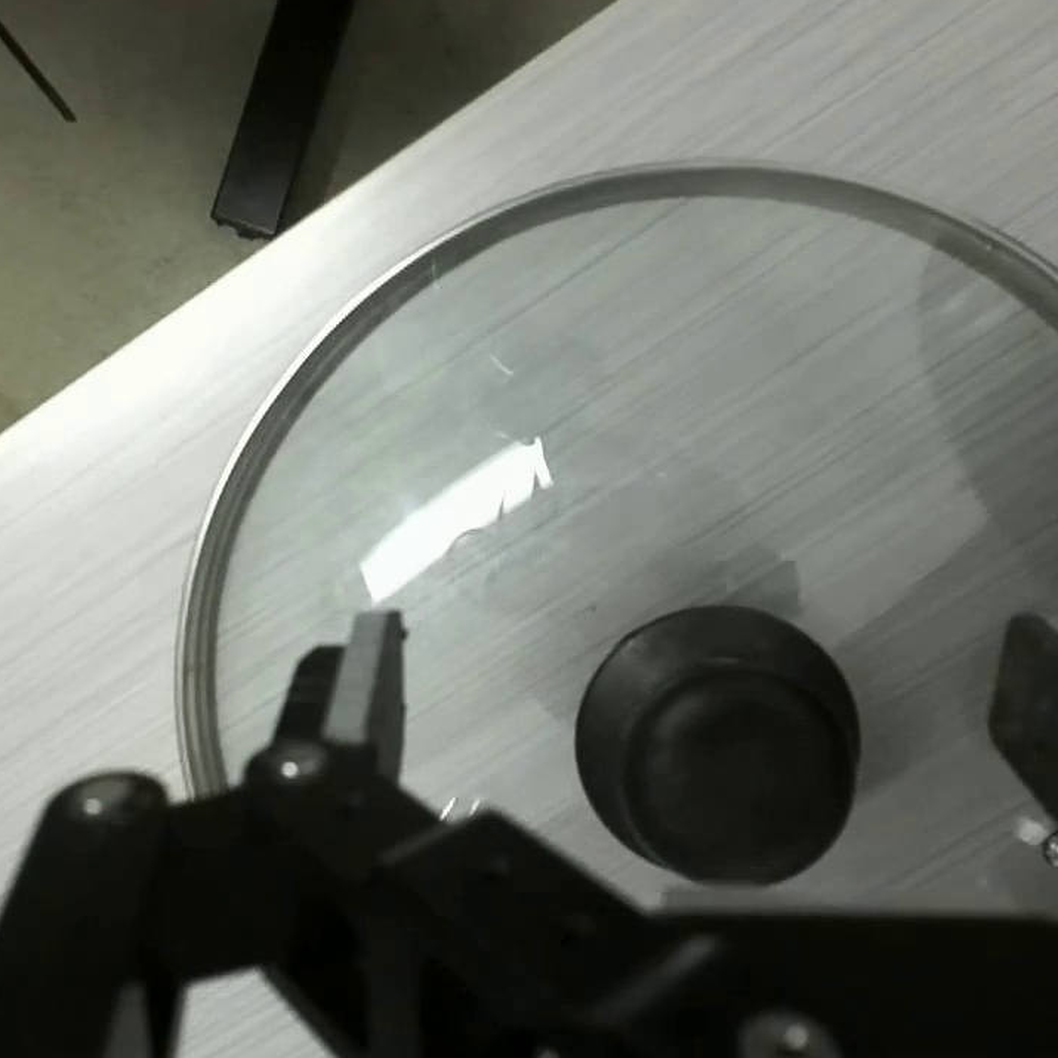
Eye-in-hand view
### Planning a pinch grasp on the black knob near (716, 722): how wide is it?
about 5.8 centimeters

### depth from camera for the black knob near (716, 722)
about 21.1 centimeters

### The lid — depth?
about 25.6 centimeters

